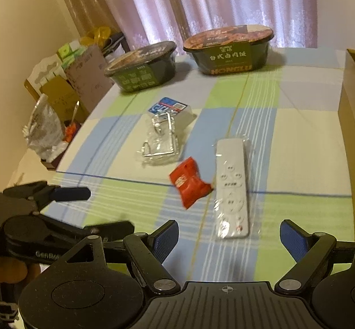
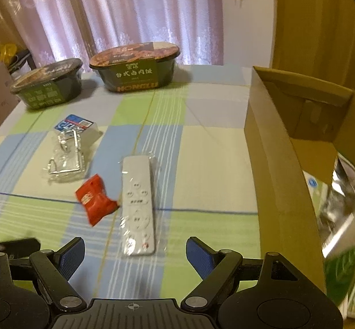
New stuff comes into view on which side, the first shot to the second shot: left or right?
right
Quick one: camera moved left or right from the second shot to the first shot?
left
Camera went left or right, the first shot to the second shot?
right
